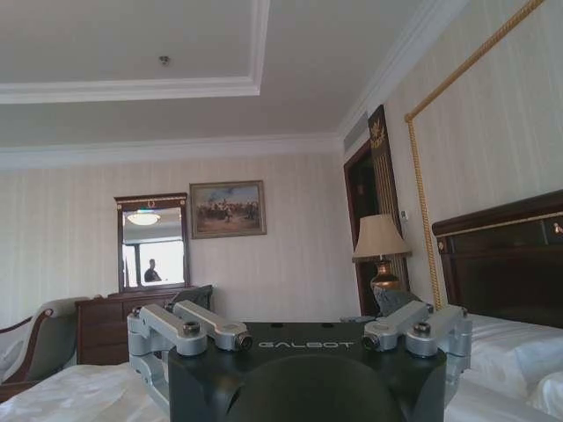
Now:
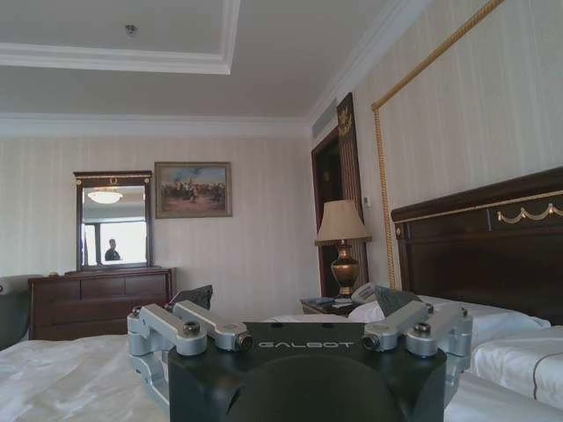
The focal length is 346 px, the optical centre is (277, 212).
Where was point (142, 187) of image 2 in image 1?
[179, 209]
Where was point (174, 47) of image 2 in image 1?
[205, 73]
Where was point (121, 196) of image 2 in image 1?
[159, 217]
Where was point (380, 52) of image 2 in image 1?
[411, 62]
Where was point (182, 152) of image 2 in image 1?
[215, 173]
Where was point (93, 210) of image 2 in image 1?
[133, 231]
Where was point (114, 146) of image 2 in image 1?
[151, 170]
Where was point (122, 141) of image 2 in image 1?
[159, 166]
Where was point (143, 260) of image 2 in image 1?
[181, 281]
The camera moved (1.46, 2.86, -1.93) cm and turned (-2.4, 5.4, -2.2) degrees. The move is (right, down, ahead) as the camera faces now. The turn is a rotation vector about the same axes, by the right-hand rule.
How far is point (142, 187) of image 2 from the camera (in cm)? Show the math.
Same point in image 1: (179, 209)
Lens distortion: small
Without the rotation = (179, 209) rotated by (2.4, -5.4, 2.2) degrees = (143, 190)
Parallax in y = 190 - 187 = 3 px, too small to triangulate
Depth by eye ≈ 354.2 cm
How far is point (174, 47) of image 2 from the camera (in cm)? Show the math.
Same point in image 1: (205, 73)
Lens distortion: small
Without the rotation = (205, 73) rotated by (2.4, -5.4, 2.2) degrees = (174, 49)
Parallax in y = 49 - 47 = 2 px, too small to triangulate
Depth by eye ≈ 269.4 cm
